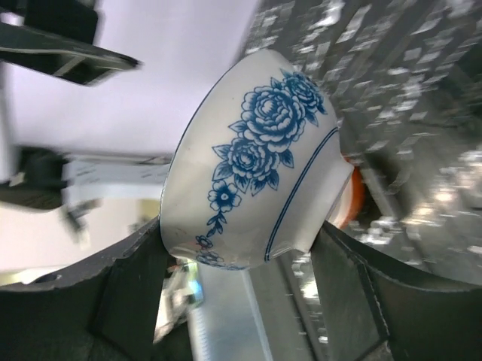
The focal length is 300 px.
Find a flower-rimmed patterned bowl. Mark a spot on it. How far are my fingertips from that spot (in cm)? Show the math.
Where the fingertips would meet: at (240, 222), depth ≈ 14.9 cm
Flower-rimmed patterned bowl: at (260, 172), depth ≈ 10.6 cm
Forward = object depth - fingertip depth = 10.6 - 14.9 = -4.3 cm
Right of the fingertips ≈ 0.8 cm
Down from the fingertips ≈ -2.3 cm
Distance = √(forward² + right² + down²) = √((-4.3)² + 0.8² + (-2.3)²) = 4.9 cm
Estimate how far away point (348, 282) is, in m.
0.095
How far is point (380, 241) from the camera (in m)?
0.346
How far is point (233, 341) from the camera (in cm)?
68.0
